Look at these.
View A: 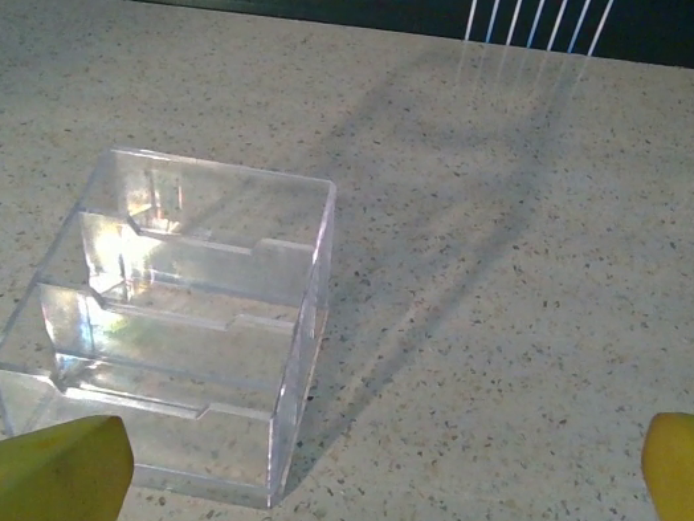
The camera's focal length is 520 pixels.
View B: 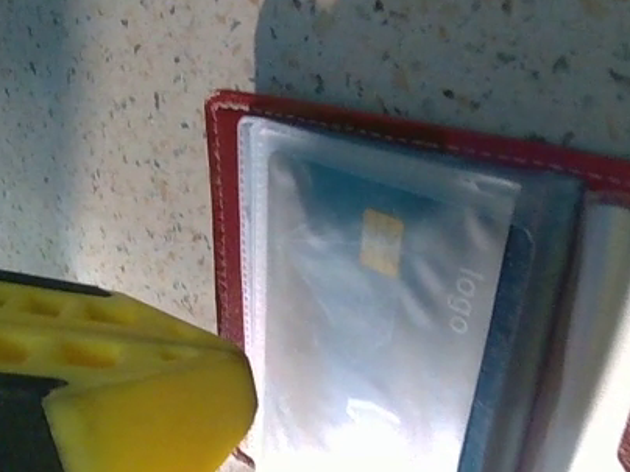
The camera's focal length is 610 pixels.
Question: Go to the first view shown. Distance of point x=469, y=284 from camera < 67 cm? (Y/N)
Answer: Y

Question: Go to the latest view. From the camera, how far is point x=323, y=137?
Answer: Depth: 11.0 cm.

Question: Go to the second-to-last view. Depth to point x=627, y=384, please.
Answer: Around 23.8 cm.

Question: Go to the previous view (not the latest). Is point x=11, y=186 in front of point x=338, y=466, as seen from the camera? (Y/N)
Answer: N

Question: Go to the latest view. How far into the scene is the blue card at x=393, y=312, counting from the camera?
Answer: Roughly 10.8 cm from the viewpoint.

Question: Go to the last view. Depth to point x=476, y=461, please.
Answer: Close to 10.4 cm.

